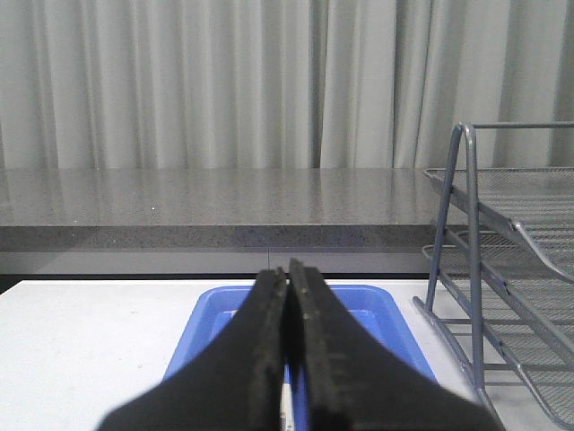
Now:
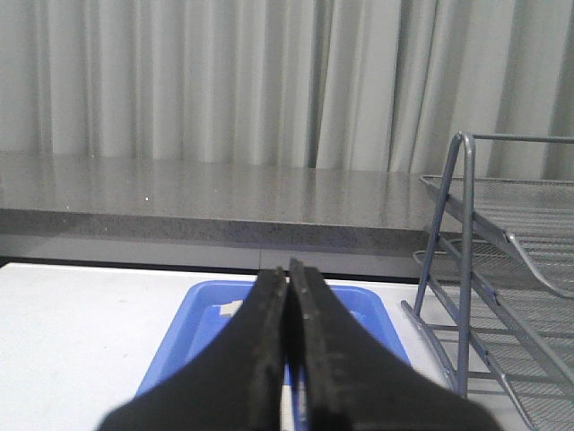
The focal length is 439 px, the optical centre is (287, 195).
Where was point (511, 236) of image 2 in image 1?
[517, 224]
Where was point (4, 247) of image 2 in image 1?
[15, 265]
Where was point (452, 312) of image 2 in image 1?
[464, 306]
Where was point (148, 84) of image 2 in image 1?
[148, 95]
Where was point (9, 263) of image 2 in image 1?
[21, 281]
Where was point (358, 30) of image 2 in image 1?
[354, 29]
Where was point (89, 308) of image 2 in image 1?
[102, 320]
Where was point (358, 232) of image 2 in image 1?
[365, 230]
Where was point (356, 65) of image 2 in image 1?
[354, 63]
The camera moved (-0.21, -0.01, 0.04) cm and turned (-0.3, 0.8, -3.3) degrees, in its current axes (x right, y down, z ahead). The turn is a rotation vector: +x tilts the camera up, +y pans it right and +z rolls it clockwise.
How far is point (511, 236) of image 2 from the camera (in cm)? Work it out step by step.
Same point in image 1: (517, 224)
Lens distortion: small
With the camera's turn undone = (517, 224) rotated by (0.3, -0.8, 3.3) degrees = (507, 234)
Parallax in x = 507 - 511 = -4 px, too small to triangulate
Depth by eye ~ 37.8 cm
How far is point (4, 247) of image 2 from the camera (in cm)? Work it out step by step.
Same point in image 1: (15, 265)
Lens distortion: small
With the camera's turn undone = (15, 265) rotated by (0.3, -0.8, 3.3) degrees = (3, 247)
Parallax in x = 3 - 4 = -1 px, too small to triangulate
Depth by eye ~ 74.7 cm
